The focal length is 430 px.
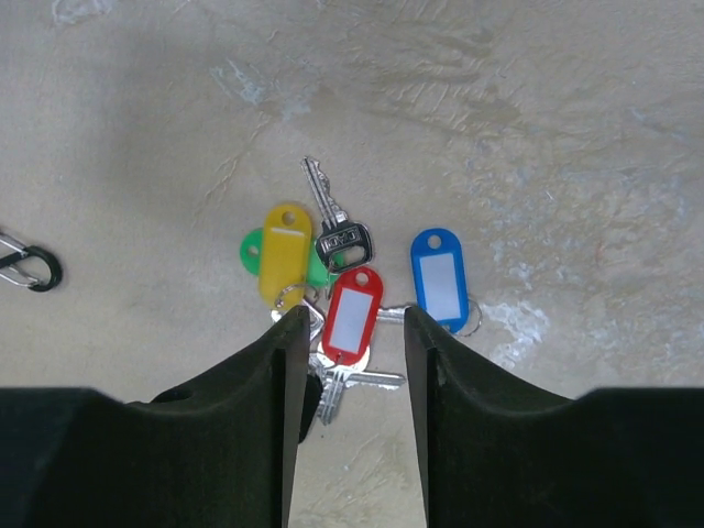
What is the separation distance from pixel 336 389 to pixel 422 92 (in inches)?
5.65

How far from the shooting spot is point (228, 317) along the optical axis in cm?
21.5

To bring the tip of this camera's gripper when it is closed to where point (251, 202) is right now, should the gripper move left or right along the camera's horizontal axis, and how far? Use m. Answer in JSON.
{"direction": "left", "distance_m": 0.048}

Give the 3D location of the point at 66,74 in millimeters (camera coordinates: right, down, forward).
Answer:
(-131, -87, 191)

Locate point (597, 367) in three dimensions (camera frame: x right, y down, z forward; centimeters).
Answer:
(10.9, 4.5, 19.6)

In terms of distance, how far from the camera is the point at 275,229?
0.636ft

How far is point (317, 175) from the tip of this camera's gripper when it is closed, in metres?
0.071

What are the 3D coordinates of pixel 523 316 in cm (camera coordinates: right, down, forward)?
(7.4, 2.1, 19.4)

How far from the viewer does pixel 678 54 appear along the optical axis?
15.7 cm

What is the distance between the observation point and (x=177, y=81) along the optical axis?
7.29 inches

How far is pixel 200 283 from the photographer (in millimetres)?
212

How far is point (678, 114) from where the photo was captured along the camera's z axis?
0.162 m

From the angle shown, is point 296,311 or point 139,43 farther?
point 139,43

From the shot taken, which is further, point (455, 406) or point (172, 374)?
point (172, 374)

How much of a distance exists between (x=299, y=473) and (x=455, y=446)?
0.194 m

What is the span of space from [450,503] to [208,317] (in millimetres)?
169

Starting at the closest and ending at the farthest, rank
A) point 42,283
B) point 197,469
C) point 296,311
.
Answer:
point 197,469 → point 296,311 → point 42,283

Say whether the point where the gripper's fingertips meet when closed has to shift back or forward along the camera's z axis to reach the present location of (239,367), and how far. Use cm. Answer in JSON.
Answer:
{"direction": "back", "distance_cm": 5.9}

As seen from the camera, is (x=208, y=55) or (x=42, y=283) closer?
(x=208, y=55)

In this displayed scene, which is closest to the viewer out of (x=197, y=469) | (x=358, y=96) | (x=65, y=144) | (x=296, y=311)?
(x=197, y=469)

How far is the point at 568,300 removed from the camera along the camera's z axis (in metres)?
0.189

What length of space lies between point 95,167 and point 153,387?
118 mm

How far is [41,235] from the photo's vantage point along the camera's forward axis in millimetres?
217

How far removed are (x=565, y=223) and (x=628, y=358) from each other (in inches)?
2.74

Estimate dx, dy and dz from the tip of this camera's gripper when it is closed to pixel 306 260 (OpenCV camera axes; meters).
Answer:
(-0.023, -0.020, 0.046)

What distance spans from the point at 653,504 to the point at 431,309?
0.541 ft

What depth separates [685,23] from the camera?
0.154 meters
